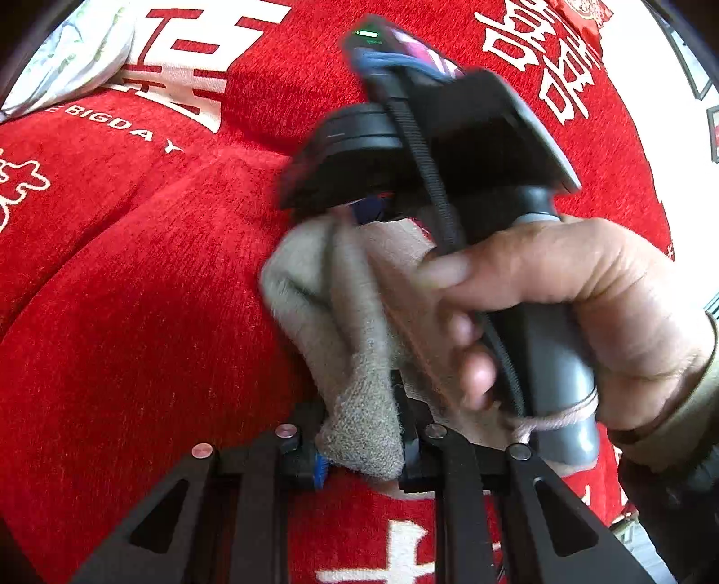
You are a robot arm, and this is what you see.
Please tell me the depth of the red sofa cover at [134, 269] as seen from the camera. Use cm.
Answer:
11.2 centimetres
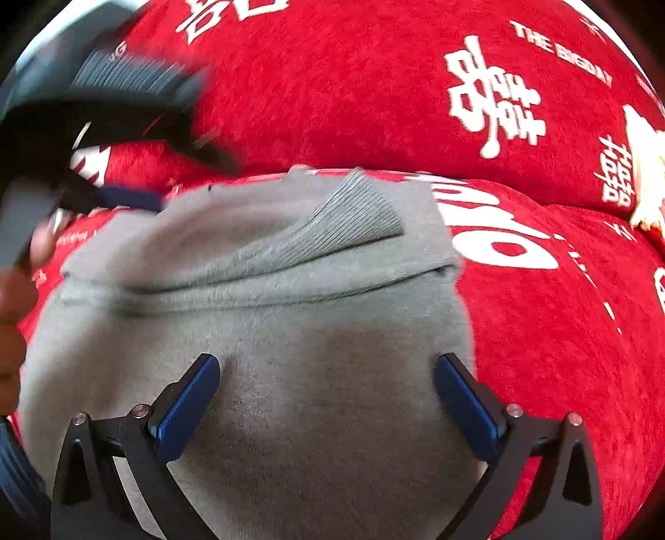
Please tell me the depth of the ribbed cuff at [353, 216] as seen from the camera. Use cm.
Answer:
14.8 centimetres
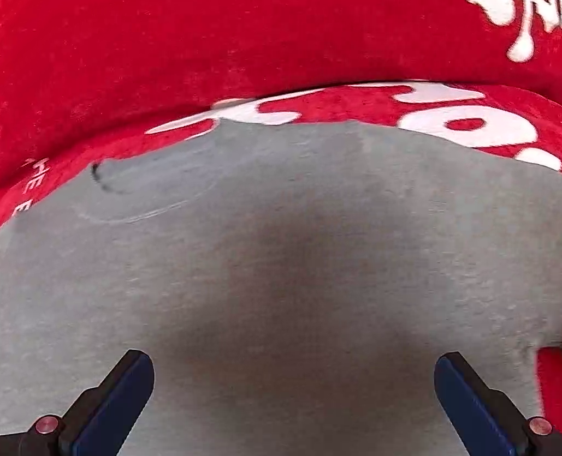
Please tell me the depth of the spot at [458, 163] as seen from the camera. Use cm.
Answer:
21.1 centimetres
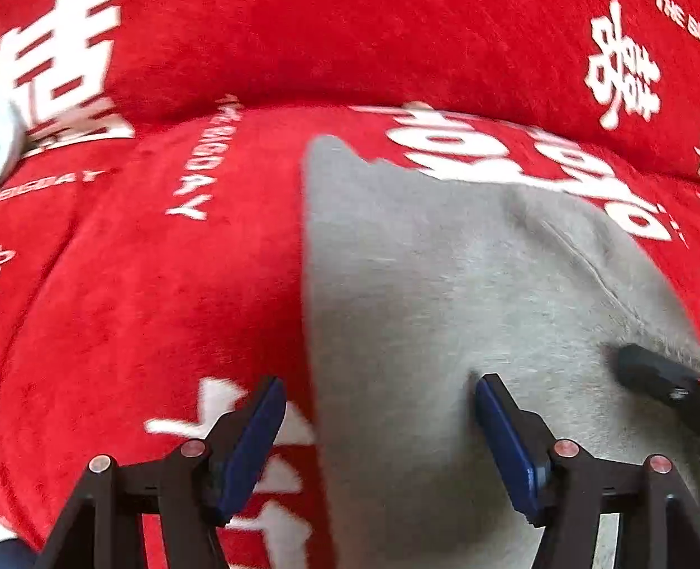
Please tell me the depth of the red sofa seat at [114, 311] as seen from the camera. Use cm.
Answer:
19.5 centimetres
